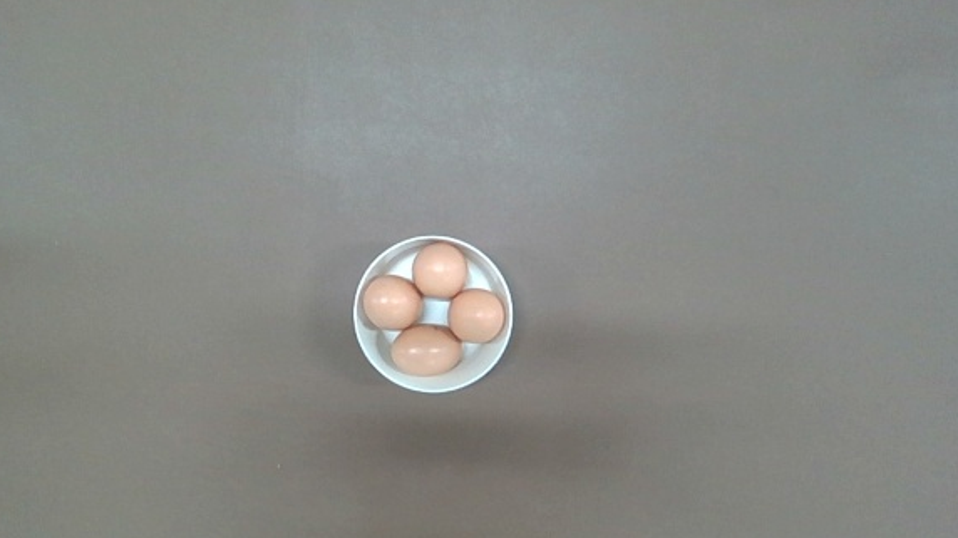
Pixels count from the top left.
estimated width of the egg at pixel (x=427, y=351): 2.1 in
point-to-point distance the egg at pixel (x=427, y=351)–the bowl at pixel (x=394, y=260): 3.0 in
